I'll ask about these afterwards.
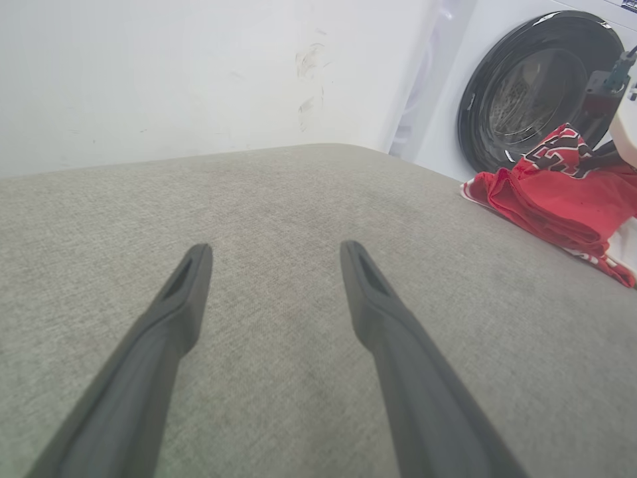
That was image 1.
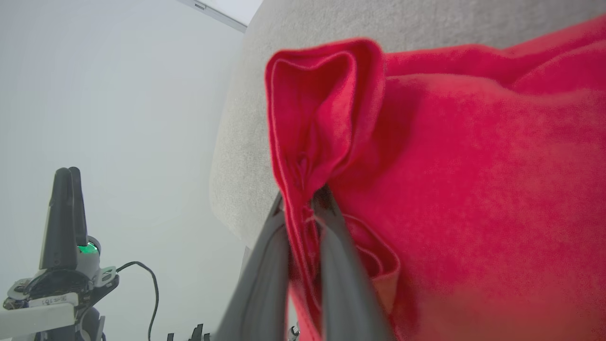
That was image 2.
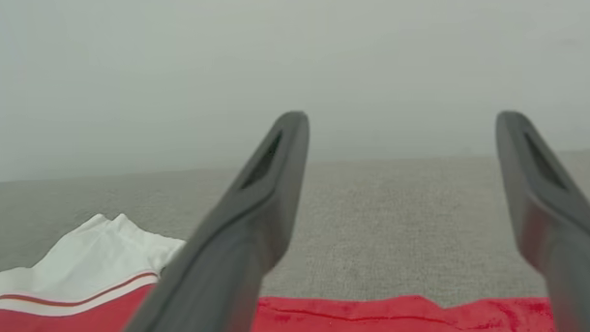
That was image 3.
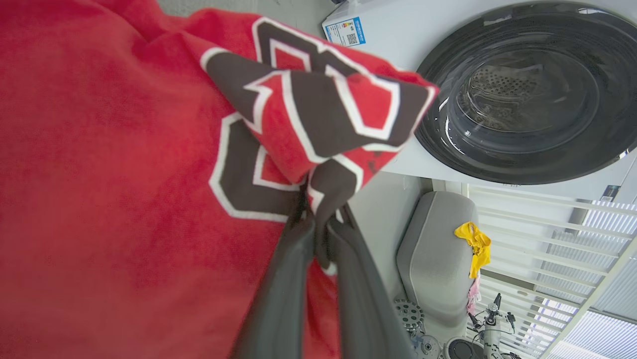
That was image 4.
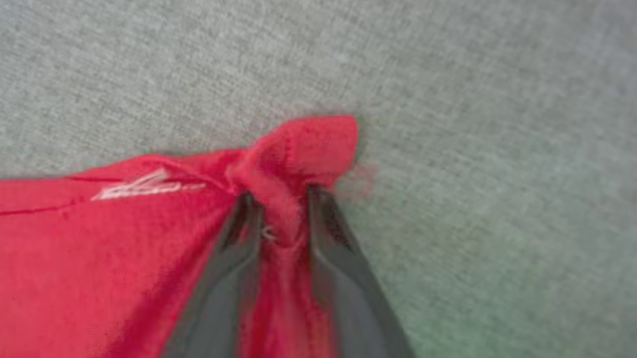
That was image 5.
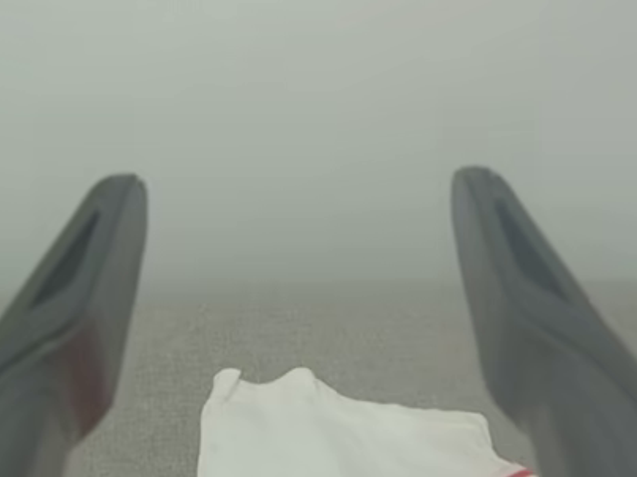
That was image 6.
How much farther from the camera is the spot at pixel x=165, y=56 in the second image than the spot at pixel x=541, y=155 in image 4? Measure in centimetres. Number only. 12.2
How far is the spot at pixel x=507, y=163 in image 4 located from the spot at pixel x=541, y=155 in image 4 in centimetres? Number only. 6.2
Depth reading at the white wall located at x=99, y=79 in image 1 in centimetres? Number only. 38.4
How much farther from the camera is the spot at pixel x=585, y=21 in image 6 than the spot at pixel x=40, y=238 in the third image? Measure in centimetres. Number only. 13.9
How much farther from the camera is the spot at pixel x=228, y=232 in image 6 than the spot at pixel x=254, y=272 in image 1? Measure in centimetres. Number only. 49.9
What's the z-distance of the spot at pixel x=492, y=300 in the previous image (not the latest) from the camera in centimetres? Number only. 9.5
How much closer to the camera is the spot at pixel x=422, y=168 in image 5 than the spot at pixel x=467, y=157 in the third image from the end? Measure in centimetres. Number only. 48.0
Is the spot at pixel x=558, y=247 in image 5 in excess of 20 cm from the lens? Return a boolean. False
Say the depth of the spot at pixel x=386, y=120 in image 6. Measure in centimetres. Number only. 66.3
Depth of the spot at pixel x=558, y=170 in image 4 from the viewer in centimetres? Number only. 48.3
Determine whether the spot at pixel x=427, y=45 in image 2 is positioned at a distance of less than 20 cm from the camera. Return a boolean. True
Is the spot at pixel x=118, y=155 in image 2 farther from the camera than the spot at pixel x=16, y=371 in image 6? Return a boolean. True
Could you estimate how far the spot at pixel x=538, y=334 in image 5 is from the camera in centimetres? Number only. 9.7
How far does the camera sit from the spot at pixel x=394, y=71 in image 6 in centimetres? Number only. 64.5
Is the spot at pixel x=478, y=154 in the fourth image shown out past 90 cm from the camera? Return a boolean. False
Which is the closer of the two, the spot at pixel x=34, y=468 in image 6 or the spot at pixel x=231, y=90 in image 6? spot at pixel x=34, y=468 in image 6
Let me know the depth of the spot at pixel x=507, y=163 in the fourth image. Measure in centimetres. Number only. 53.8
